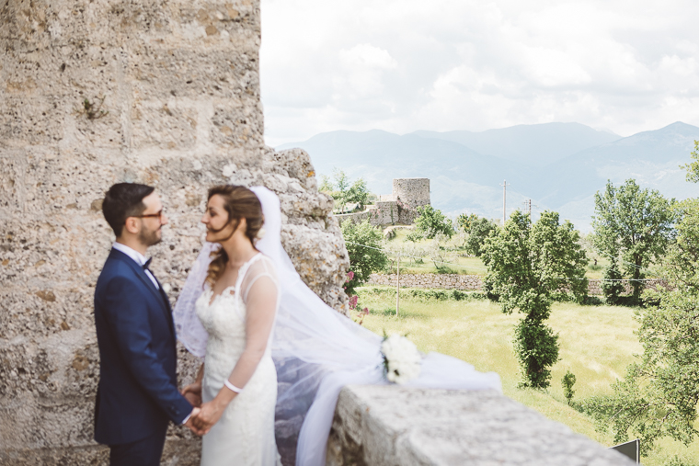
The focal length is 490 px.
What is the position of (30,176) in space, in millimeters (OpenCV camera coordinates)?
(-1421, -254, 2193)

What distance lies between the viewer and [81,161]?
2.21 m

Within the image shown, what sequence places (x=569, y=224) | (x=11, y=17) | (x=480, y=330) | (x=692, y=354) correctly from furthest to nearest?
(x=480, y=330)
(x=569, y=224)
(x=692, y=354)
(x=11, y=17)

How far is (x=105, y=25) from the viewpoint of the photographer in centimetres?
222

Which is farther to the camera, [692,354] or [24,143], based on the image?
[692,354]

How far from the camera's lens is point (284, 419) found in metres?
2.28

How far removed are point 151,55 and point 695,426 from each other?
75.0 feet

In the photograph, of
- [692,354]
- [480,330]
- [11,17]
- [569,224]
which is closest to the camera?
[11,17]

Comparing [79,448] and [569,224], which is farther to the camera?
[569,224]

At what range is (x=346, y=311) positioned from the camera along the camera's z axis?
2.64m

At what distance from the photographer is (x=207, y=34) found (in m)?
2.26

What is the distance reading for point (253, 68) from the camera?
2.31 meters

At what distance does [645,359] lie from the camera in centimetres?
1293

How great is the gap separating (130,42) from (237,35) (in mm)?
482

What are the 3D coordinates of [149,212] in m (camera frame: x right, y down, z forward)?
(-0.73, -0.07, 1.79)

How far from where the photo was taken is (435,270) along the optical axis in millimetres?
32906

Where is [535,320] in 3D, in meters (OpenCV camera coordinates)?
(8.12, 3.81, 21.45)

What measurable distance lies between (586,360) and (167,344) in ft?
86.0

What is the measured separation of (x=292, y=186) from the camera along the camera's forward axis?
2.64m

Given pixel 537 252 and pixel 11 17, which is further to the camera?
pixel 537 252

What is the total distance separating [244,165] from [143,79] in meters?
0.59

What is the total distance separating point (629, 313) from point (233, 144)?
103ft

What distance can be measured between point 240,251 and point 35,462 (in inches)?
56.6
